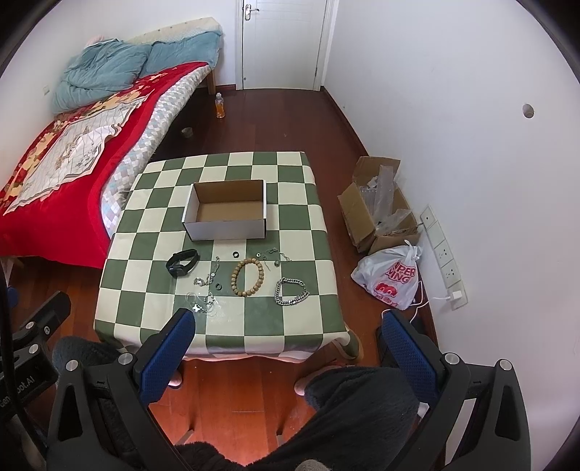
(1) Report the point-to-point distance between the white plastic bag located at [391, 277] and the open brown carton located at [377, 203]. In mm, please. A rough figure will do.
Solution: 404
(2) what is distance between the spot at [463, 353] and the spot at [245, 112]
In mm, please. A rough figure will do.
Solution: 2162
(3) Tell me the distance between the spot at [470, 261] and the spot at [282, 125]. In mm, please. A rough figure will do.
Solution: 1570
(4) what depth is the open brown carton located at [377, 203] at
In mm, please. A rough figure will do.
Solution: 1015
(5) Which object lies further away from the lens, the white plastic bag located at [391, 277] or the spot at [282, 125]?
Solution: spot at [282, 125]
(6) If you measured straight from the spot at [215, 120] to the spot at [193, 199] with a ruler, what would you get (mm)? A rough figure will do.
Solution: 1474
